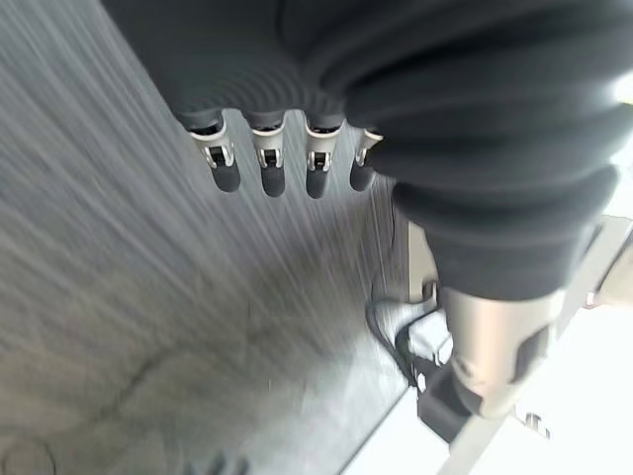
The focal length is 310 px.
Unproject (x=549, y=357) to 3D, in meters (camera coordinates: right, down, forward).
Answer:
(0.097, 0.044, 0.133)

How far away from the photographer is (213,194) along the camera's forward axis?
2.546 feet

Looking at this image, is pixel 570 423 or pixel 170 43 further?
pixel 570 423

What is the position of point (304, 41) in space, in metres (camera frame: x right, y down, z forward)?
(-0.003, -0.033, 0.048)

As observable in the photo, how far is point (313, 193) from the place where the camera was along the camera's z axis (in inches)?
8.64

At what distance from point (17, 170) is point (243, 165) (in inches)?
16.77

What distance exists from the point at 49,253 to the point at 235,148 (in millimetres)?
441

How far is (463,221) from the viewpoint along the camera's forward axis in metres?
0.058

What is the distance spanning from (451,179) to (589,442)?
133.9 cm

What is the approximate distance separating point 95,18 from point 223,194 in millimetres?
389

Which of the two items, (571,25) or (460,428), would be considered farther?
(460,428)

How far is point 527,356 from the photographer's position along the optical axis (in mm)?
118

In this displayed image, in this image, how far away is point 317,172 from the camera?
15.8cm

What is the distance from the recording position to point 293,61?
5.3 centimetres

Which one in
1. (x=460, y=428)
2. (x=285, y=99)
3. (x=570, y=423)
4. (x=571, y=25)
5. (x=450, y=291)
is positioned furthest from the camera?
(x=570, y=423)

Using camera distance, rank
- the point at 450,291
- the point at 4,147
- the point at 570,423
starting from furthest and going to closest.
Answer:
the point at 570,423, the point at 4,147, the point at 450,291

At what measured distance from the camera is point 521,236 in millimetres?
56

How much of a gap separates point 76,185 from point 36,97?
6.10 inches

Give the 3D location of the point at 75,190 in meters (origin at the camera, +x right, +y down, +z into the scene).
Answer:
(-0.476, -0.125, 0.597)

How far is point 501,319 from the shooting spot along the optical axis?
0.079 metres

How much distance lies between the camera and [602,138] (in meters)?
0.045

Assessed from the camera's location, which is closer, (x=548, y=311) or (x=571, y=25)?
(x=571, y=25)

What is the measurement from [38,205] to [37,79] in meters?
0.214
